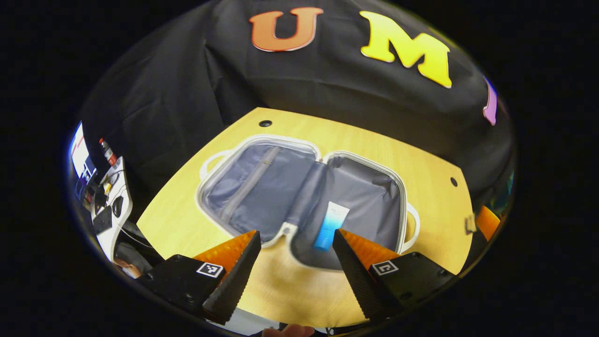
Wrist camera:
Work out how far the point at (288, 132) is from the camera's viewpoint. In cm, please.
It's 50.2 cm away.
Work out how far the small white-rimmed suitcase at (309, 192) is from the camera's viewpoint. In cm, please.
It's 26.9 cm away.
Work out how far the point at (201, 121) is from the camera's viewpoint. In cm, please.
It's 61.9 cm away.
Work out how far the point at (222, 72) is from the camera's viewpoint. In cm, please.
It's 49.6 cm away.
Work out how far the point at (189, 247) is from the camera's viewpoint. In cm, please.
It's 21.4 cm away.
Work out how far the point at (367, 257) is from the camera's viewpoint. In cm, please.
It's 8.4 cm away.
